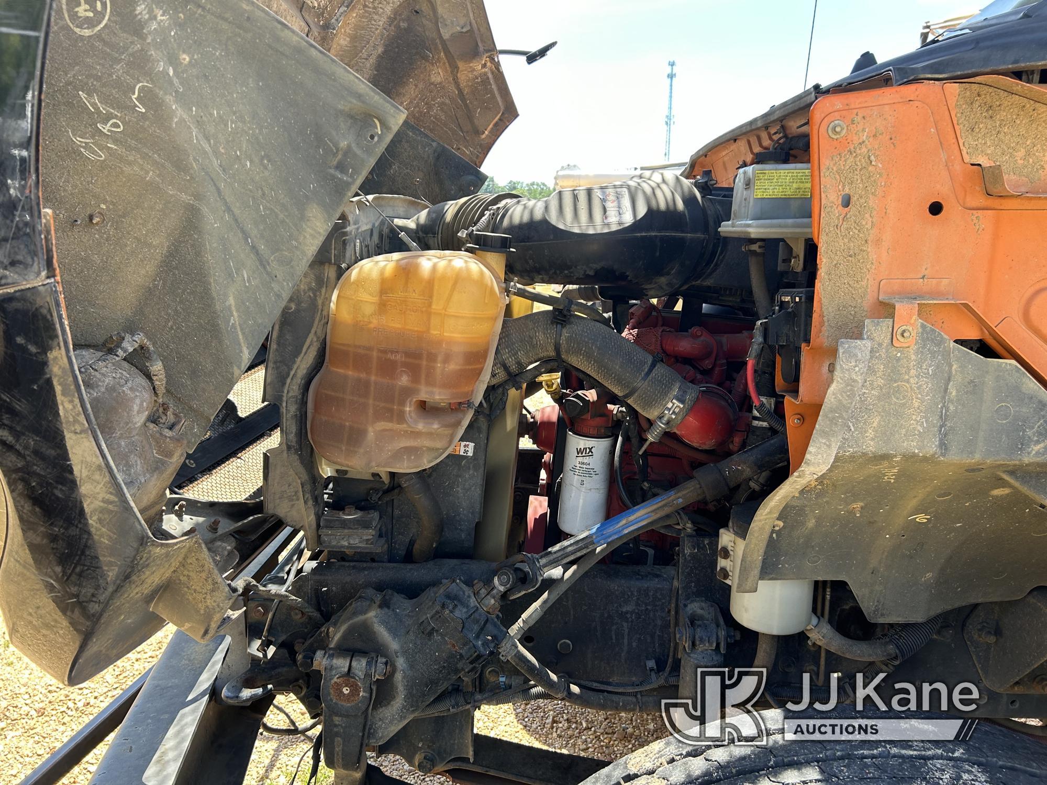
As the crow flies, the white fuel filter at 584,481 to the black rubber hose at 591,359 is 1 foot.
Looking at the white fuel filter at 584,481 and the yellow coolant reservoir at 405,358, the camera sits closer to the yellow coolant reservoir.
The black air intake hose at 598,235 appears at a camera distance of 5 feet.
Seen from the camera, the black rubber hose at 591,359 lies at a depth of 5 feet.
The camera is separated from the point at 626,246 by 5 feet.
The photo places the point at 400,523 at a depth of 6 feet.
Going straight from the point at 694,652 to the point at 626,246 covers 2 feet.
